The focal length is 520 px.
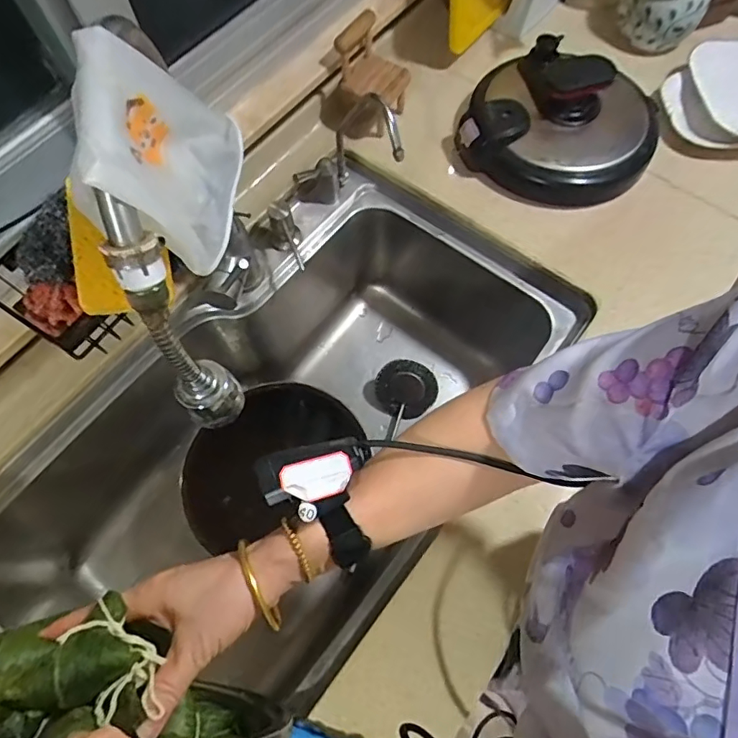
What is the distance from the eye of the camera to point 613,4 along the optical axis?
2.918 ft

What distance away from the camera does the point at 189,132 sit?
363mm

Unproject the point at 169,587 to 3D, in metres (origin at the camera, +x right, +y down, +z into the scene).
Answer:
(-0.129, 0.141, 0.336)

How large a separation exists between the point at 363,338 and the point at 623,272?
418mm

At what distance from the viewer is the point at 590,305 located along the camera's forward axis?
2.133 ft

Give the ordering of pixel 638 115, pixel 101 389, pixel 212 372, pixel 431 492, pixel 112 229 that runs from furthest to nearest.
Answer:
1. pixel 638 115
2. pixel 101 389
3. pixel 212 372
4. pixel 431 492
5. pixel 112 229

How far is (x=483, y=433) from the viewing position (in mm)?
353

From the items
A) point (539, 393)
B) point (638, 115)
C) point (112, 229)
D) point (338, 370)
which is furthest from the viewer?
point (338, 370)

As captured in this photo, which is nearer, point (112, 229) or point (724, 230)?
point (112, 229)

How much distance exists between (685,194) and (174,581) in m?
0.751

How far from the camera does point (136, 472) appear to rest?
0.794 metres

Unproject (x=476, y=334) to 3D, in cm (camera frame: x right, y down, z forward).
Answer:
(17.0, -5.4, 82.3)

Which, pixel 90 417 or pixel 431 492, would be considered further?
pixel 90 417

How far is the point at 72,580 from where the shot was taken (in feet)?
2.326

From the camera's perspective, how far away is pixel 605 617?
0.245 m

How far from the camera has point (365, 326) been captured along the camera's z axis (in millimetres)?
903

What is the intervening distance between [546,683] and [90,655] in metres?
0.276

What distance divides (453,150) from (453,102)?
11.3 centimetres

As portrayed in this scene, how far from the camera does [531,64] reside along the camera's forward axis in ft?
2.329

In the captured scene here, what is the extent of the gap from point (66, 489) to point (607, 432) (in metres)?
0.734

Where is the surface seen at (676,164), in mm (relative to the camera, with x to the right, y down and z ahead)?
(415, -277, 701)

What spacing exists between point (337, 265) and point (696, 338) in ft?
2.207

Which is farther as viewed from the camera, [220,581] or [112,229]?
[220,581]
